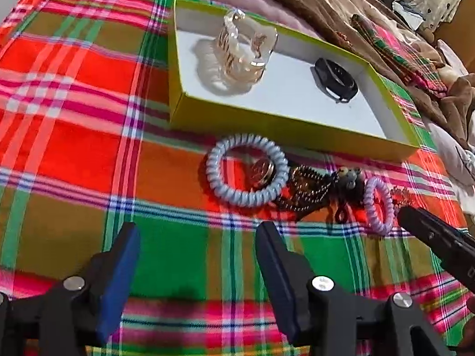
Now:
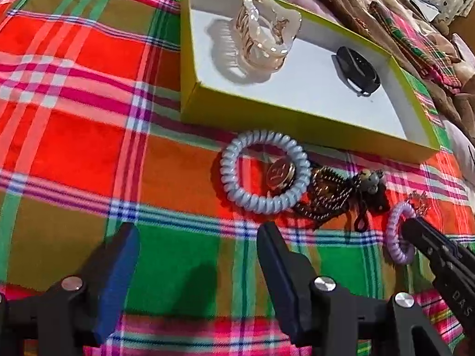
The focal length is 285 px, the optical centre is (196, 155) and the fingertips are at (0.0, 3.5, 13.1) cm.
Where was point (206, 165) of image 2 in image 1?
[194, 166]
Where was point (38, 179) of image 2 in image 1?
[45, 178]
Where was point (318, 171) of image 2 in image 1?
[297, 168]
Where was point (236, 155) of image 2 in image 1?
[220, 157]
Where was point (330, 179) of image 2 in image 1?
[309, 176]
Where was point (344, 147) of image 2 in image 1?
[323, 148]
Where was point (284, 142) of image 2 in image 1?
[263, 144]
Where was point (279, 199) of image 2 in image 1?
[260, 193]
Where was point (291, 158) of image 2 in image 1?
[270, 157]
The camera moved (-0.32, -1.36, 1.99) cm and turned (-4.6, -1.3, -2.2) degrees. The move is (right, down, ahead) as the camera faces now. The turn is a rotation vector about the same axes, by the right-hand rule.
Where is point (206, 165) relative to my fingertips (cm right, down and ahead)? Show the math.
Same point in image 1: (194, 166)
Lens distortion: small
With the camera's turn undone = (194, 166) rotated by (4.6, 1.3, 2.2) degrees = (200, 143)
Shift in y = 143 - 165 = -22 px
Pixels from centre = 143 - 155 = -12 px
Depth = (focal length * move down - pixels from centre * move ahead) / shift = (285 * (-1.36) - (-12) * 1.99) / (-22) = (-387.6 - (-23.88)) / (-22) = -363.72 / (-22) = 16.5 cm
Right of the camera = (x - centre x) * depth / focal length = (206 - 196) * 16.5 / 285 = 0.6 cm
Down from the camera = (y - centre y) * depth / focal length = (165 - 155) * 16.5 / 285 = 0.6 cm
Offset = (right, down, depth) - fingertips = (0.6, 0.6, 16.5) - (0.0, 3.5, 13.1) = (0.6, -2.9, 3.4) cm
Between the fingers? no
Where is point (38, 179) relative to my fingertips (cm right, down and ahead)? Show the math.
Same point in image 1: (45, 178)
Lens distortion: noticeable, but triangulation still works here
With the camera's turn undone = (45, 178) rotated by (4.6, 1.3, 2.2) degrees = (53, 149)
Shift in y = 149 - 179 = -30 px
Pixels from centre = 149 - 155 = -6 px
Depth = (focal length * move down - pixels from centre * move ahead) / shift = (285 * (-1.36) - (-6) * 1.99) / (-30) = (-387.6 - (-11.94)) / (-30) = -375.66 / (-30) = 12.5 cm
Right of the camera: about -7.9 cm
Down from the camera: about 1.2 cm
Offset = (right, down, depth) - fingertips = (-7.9, 1.2, 12.5) - (0.0, 3.5, 13.1) = (-7.9, -2.3, -0.6) cm
Between the fingers? no
